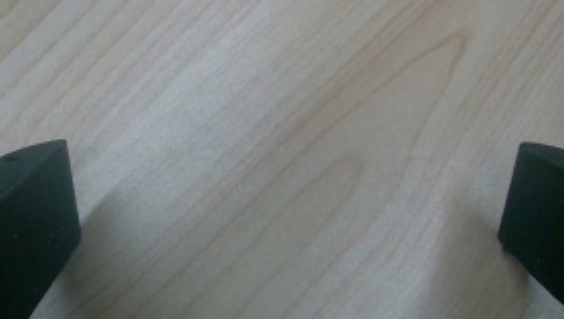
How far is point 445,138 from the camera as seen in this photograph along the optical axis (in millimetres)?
117

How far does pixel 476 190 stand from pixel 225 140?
64mm

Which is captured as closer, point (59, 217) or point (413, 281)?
point (59, 217)

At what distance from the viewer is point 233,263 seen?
0.100 metres

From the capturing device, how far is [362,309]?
0.322 feet

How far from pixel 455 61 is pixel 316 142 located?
0.049 m

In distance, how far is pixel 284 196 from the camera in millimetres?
107

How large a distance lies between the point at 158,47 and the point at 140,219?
0.167ft

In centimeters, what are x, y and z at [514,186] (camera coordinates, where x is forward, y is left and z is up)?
(8.8, -4.5, -0.5)

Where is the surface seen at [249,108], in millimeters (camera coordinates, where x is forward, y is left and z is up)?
(117, 9, 14)

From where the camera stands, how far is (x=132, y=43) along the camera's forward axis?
12.3cm

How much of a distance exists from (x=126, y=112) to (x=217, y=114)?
0.024 m

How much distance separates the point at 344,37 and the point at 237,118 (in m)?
0.041

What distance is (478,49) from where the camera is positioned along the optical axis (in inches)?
5.11

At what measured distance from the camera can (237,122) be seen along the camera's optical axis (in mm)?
115

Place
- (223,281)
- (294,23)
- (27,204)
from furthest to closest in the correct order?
(294,23) > (223,281) > (27,204)

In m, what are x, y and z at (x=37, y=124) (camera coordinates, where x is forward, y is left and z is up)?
(0.111, 0.065, 0.009)

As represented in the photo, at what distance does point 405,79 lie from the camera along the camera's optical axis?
12.4cm

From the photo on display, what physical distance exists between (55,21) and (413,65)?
105 mm

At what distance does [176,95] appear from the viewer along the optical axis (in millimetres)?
117

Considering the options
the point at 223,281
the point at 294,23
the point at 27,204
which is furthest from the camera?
the point at 294,23

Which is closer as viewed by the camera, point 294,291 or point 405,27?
point 294,291
